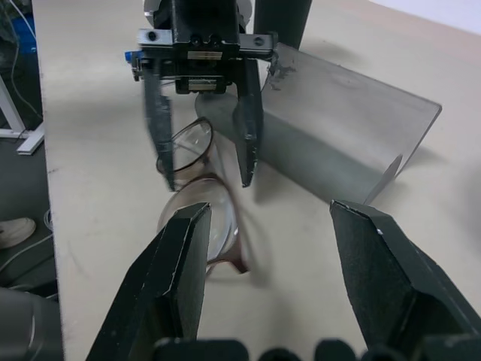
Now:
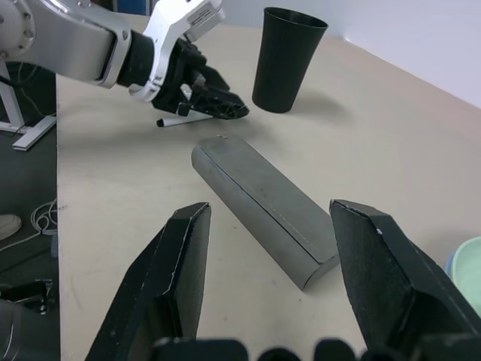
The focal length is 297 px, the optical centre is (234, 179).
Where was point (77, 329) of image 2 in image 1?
[80, 295]
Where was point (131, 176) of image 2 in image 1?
[129, 134]
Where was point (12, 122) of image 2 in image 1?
[13, 128]
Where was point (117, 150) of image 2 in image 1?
[110, 112]
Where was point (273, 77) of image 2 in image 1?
[273, 21]
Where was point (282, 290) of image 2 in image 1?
[316, 234]
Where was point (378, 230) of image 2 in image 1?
on the gripper
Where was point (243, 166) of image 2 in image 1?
hidden
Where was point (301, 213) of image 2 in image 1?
[327, 145]
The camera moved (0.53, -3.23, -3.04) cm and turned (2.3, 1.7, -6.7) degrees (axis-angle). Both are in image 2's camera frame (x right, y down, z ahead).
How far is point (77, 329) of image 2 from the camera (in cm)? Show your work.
In image 1: (80, 295)
Lens distortion: small
With the camera's turn undone = (80, 295) rotated by (-2.3, -1.7, 6.7) degrees = (52, 291)
Shift in y = 291 − 329 = -38 px
Pixels from centre = 291 − 179 = 112 px
Depth = (focal length × move down − pixels from centre × move ahead) / shift = (297 × (-3.23) − 112 × (-3.04)) / (-38) = (-959.31 − (-340.48)) / (-38) = -618.83 / (-38) = 16.3 cm
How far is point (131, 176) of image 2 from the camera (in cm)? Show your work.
In image 1: (129, 134)
Lens distortion: small
With the camera's turn undone = (129, 134) rotated by (-2.3, -1.7, 6.7) degrees = (125, 133)
Shift in y = 133 − 176 = -43 px
Pixels from centre = 133 − 179 = -46 px
Depth = (focal length × move down − pixels from centre × move ahead) / shift = (297 × (-3.23) − (-46) × (-3.04)) / (-43) = (-959.31 − 139.84) / (-43) = -1099.15 / (-43) = 25.6 cm
